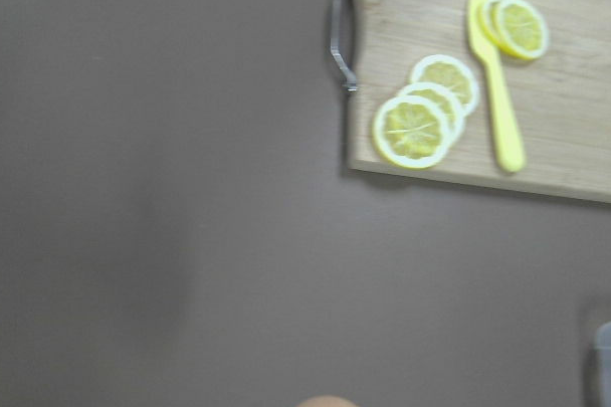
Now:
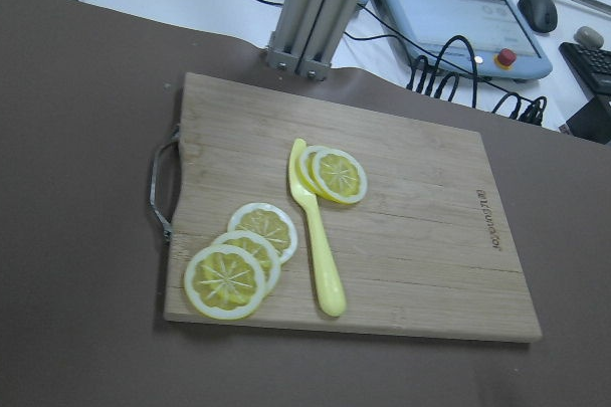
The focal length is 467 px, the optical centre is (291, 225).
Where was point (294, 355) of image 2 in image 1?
[469, 206]
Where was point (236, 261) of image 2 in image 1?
[422, 112]
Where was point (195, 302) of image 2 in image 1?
[384, 150]
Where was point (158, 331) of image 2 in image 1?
[347, 175]
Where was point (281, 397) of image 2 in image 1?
[457, 243]
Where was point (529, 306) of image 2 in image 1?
out of view
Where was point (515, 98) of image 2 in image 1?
out of view
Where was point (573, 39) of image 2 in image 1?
out of view
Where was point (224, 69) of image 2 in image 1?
out of view
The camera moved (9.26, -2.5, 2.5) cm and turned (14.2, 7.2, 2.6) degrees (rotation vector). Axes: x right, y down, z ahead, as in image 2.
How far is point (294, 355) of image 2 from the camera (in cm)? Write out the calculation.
In image 1: (469, 206)
Lens distortion: small
Without the rotation = (469, 206) rotated by (-14.2, -7.2, -2.6) degrees = (409, 315)
Parallax in x = 409 - 294 = 115 px
Pixels from centre = 409 - 291 = 118 px
Depth = (focal length · move right - pixels from centre · move ahead) / parallax = (467 · 9.26 - 118 · 2.5) / 115 = (4324.42 - 295) / 115 = 4029.42 / 115 = 35.0 cm
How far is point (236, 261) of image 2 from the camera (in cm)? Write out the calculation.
In image 1: (422, 112)
Lens distortion: small
Without the rotation = (422, 112) rotated by (-14.2, -7.2, -2.6) degrees = (355, 227)
Parallax in x = 355 - 236 = 119 px
Pixels from centre = 355 - 291 = 64 px
Depth = (focal length · move right - pixels from centre · move ahead) / parallax = (467 · 9.26 - 64 · 2.5) / 119 = (4324.42 - 160) / 119 = 4164.42 / 119 = 35.0 cm
